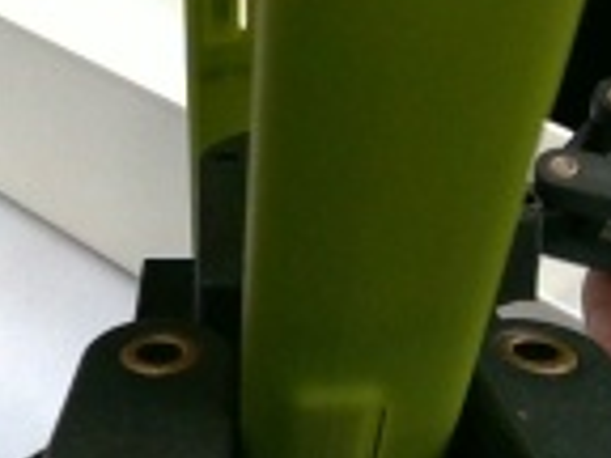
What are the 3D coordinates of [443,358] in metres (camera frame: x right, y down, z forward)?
(0.009, 0.009, 0.067)

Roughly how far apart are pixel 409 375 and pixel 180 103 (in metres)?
0.247

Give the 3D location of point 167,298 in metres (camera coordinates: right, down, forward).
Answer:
(-0.015, 0.007, 0.098)

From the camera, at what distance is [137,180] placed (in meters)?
0.334

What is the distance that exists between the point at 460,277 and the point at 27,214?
1.124 feet

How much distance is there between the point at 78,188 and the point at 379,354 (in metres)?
0.303

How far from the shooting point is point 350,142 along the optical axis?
2.16 inches

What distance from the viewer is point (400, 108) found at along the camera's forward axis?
0.053 metres

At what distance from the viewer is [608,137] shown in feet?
0.587

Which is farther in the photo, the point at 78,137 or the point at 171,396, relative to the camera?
the point at 78,137

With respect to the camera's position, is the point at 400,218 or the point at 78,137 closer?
the point at 400,218

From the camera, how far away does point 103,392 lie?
7.1 cm

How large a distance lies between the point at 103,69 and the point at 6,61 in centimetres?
4.7

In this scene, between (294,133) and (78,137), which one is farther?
(78,137)

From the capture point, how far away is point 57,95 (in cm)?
32.8

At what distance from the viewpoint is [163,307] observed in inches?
3.82

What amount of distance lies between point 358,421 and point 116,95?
0.855 ft

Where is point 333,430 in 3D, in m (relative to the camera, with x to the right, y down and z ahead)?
(0.002, 0.015, 0.071)

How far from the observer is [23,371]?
324 millimetres

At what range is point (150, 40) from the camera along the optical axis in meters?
0.408
